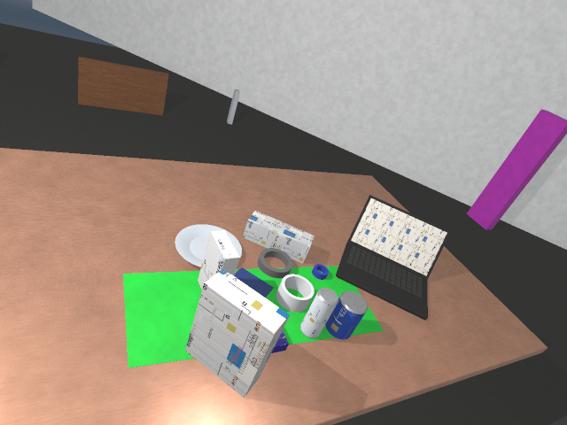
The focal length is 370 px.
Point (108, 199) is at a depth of 1.123 meters.
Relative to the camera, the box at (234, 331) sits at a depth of 0.695 meters.
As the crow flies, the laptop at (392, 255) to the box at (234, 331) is 0.776 meters.
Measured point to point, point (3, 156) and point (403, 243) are 1.317 meters apart.
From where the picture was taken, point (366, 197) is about 1.701 meters away.
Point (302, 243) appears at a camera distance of 1.129 meters.
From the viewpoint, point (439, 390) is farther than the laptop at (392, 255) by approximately 0.477 meters.
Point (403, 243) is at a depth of 1.300 meters.
